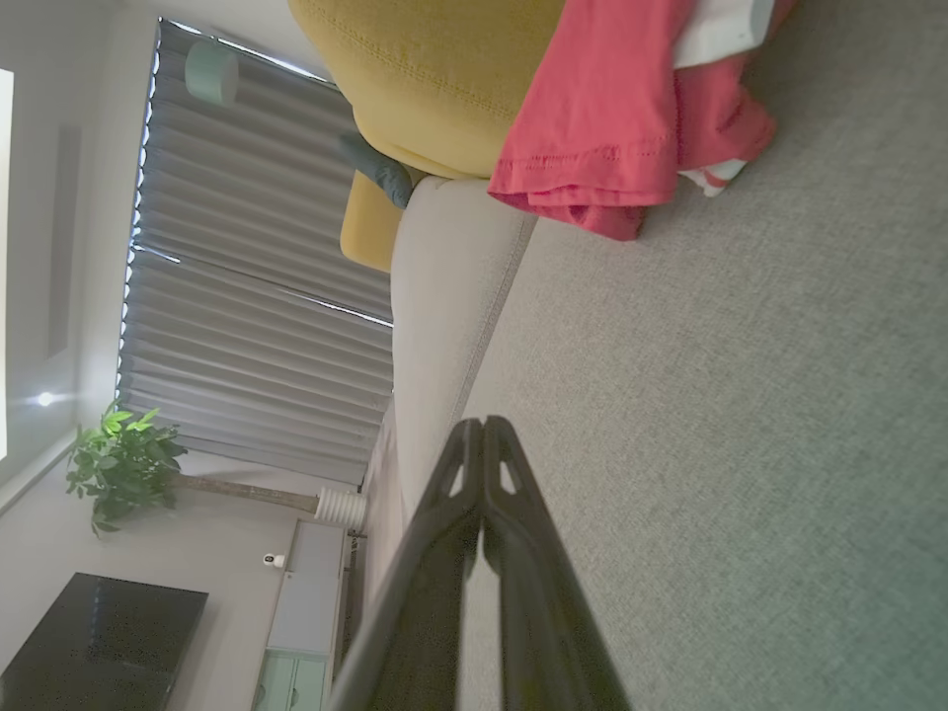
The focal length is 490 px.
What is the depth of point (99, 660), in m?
2.20
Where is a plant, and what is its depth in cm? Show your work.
Position in the image: (124, 467)
Edges: (104, 414), (141, 507)
Size in the image = sqrt((141 - 104)^2 + (507 - 414)^2) = 100 px
Physical size: about 67.8 cm
Distance from the camera = focal length * physical size / size in the image = 490 * 67.8 / 100 = 332.2 cm
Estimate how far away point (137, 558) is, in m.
2.85
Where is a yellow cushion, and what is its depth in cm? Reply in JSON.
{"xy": [432, 60], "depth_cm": 47.0}
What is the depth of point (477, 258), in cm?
68.9
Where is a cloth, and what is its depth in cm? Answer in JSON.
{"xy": [624, 121], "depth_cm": 18.0}
